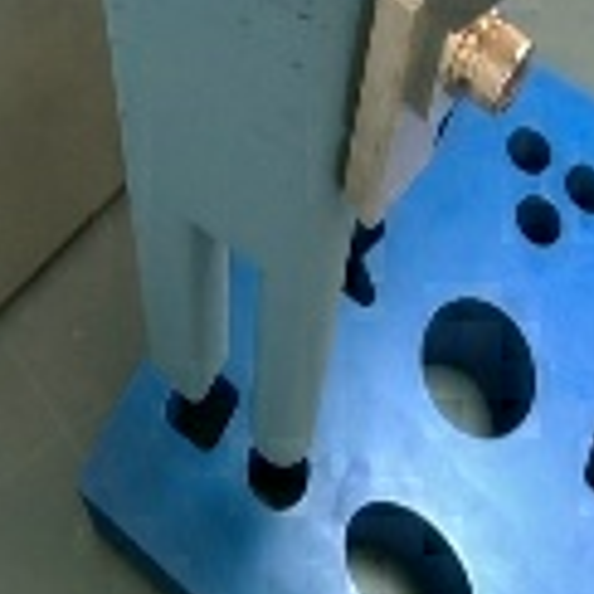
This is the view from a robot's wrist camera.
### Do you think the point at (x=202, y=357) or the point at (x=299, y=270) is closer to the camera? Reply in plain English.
Should be the point at (x=299, y=270).

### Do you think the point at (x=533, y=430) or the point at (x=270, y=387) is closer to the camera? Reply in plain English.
Should be the point at (x=270, y=387).

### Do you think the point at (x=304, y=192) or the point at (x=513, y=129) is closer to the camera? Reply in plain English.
Should be the point at (x=304, y=192).

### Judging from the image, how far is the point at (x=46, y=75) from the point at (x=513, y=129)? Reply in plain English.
It comes to 0.208 m.

